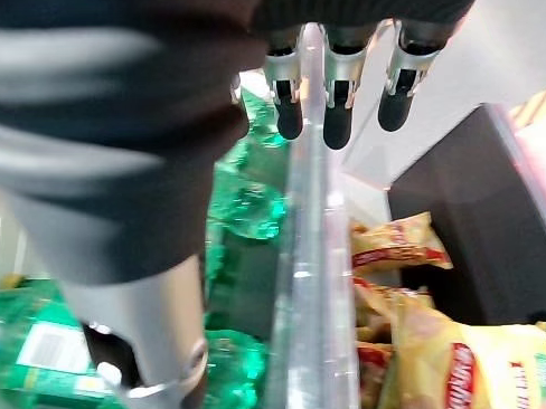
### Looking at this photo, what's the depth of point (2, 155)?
2.0 in

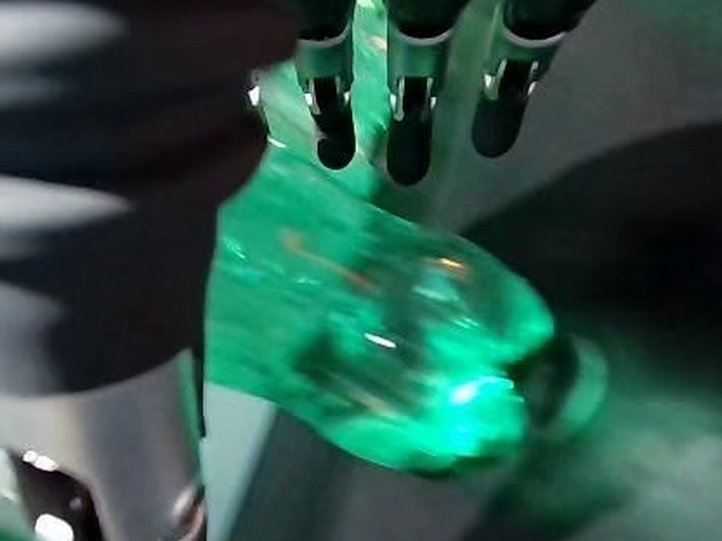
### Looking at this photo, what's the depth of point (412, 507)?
8.0 in

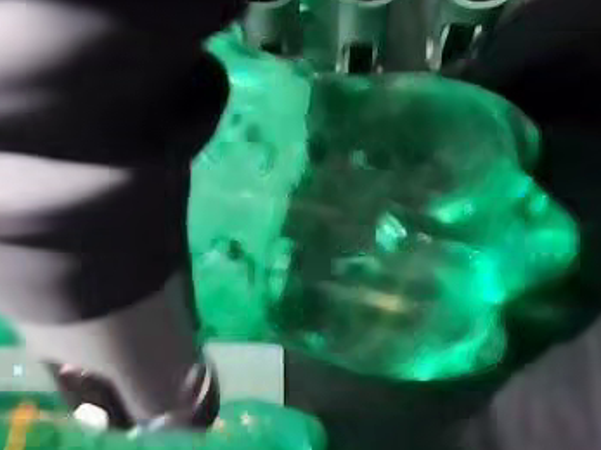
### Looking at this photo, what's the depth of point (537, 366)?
5.9 in

